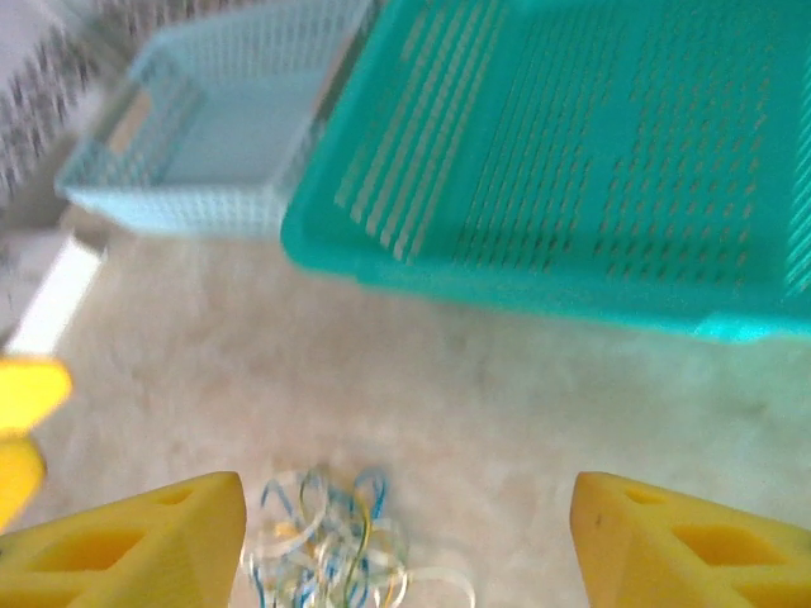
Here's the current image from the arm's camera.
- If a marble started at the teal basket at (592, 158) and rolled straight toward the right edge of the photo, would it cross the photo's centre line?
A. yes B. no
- B. no
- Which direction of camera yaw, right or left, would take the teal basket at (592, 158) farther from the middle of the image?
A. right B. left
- B. left
